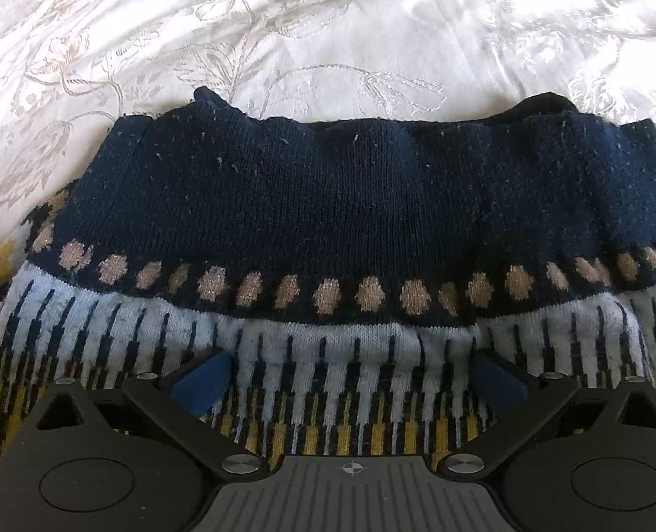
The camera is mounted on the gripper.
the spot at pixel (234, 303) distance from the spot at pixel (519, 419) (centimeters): 10
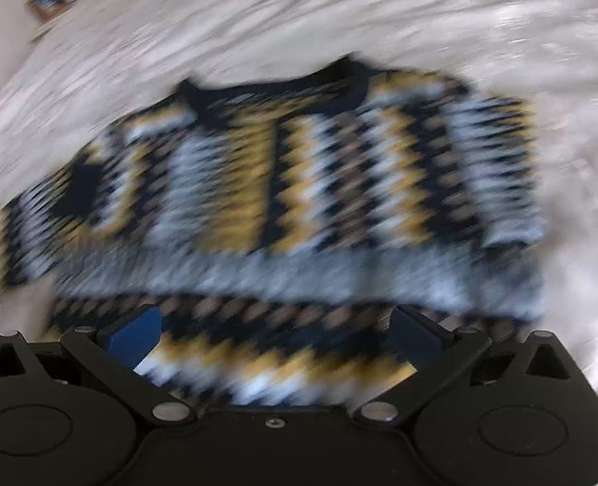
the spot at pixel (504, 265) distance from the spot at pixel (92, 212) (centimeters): 32
